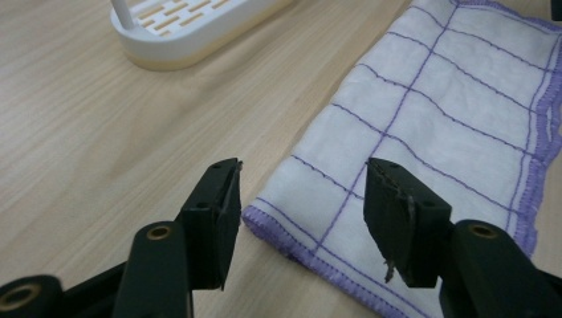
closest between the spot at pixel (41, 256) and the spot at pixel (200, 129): the spot at pixel (41, 256)
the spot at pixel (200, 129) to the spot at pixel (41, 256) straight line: 10.0 cm
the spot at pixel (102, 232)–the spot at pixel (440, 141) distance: 20.2 cm
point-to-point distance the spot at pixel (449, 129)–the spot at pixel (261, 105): 12.7 cm
